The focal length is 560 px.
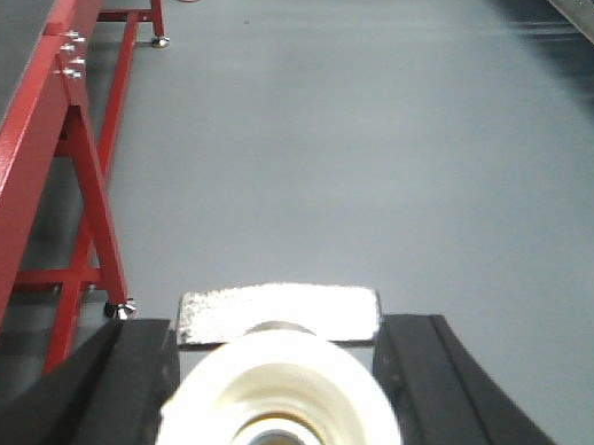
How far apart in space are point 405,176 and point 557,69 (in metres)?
0.997

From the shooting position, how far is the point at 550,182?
6.207 ft

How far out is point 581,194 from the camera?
6.131 ft

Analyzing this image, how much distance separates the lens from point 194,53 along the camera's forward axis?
2.247 meters

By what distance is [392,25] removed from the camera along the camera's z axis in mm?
2516

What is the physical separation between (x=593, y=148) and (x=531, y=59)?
22.35 inches

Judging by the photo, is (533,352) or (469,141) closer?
(533,352)

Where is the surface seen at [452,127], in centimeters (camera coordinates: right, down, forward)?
(55.4, -34.0, 205.0)

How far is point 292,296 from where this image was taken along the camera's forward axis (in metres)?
0.233

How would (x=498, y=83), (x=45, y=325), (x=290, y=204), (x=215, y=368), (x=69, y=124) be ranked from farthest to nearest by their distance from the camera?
(x=498, y=83), (x=290, y=204), (x=45, y=325), (x=69, y=124), (x=215, y=368)

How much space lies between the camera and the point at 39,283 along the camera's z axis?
1351mm

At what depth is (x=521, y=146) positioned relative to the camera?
6.586 ft

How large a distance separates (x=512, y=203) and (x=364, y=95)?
67.5cm

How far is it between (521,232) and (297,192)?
67.3cm

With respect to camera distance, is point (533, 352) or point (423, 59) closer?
point (533, 352)

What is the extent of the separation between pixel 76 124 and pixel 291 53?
149.2cm

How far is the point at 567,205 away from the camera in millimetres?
1825

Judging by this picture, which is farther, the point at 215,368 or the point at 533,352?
the point at 533,352

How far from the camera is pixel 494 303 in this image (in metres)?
1.548

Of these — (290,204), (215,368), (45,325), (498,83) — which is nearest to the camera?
(215,368)

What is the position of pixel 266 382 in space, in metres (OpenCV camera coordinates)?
(-0.009, 0.046, 0.166)

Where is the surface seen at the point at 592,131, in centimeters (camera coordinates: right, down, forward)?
(105.8, -33.0, 209.8)

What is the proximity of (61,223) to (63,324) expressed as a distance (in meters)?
0.470
